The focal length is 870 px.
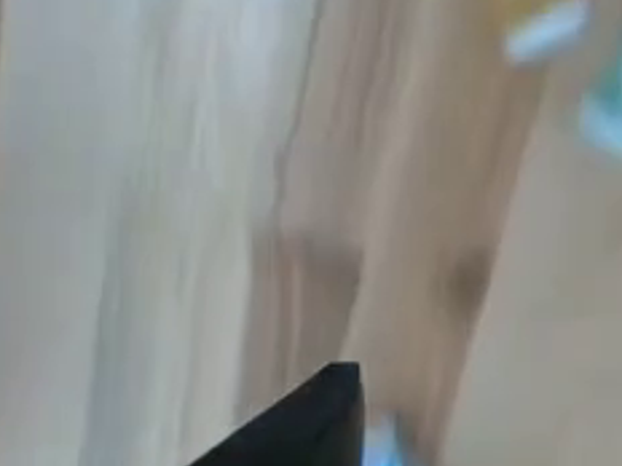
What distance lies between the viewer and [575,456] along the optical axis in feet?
1.025

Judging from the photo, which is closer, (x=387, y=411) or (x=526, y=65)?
(x=526, y=65)

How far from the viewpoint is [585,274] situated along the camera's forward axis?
293 millimetres

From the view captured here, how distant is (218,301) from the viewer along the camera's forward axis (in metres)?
0.315

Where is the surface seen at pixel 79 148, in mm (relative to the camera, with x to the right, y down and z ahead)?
(-76, -28, 306)

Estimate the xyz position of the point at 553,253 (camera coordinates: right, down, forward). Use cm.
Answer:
(8.4, 0.7, 29.3)

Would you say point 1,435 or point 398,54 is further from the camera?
point 1,435

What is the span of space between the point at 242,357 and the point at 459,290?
0.270 feet

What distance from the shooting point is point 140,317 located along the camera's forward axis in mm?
321

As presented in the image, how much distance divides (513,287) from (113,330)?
5.66 inches

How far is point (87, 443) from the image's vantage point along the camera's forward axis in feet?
1.111

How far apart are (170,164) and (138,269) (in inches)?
1.58

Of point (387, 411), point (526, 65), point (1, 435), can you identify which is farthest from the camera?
point (1, 435)

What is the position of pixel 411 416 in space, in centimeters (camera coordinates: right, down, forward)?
(3.8, 6.8, 31.7)

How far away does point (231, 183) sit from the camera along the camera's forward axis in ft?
0.992

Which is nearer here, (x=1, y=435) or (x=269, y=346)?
(x=269, y=346)

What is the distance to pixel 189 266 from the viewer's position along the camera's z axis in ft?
1.027

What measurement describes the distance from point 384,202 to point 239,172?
0.050m

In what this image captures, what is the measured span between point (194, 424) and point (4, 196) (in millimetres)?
105

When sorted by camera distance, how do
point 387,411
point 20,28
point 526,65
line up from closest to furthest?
point 526,65 → point 20,28 → point 387,411

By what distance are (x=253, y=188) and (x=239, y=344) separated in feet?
0.190

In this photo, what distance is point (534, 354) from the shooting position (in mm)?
304

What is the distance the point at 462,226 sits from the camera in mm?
295
